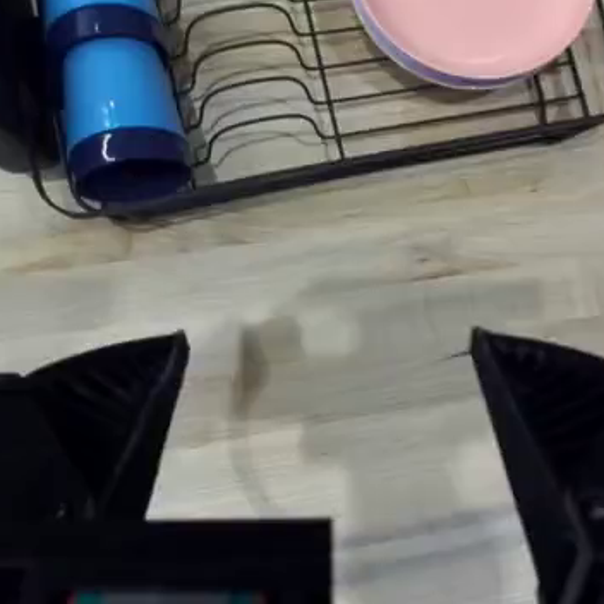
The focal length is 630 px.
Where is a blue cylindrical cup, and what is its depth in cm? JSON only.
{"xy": [120, 117], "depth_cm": 36.9}
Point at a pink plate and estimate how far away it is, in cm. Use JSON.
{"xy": [479, 31], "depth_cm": 44.4}
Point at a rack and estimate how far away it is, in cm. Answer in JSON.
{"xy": [304, 112], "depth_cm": 47.3}
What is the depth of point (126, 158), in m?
0.366
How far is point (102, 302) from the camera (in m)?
0.447
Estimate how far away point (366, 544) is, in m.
0.440
